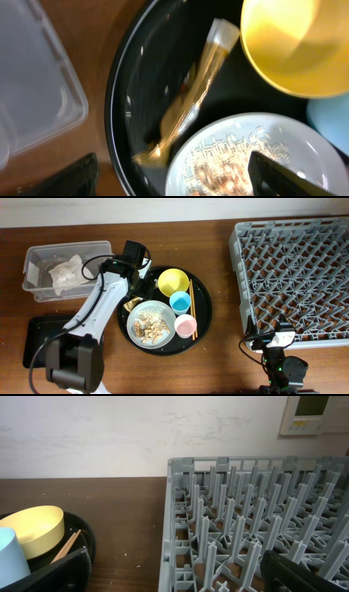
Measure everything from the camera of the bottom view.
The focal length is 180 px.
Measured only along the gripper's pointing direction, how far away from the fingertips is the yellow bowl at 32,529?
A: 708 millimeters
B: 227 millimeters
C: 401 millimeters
B: 227 millimeters
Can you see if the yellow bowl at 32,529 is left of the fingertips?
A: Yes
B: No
A: Yes
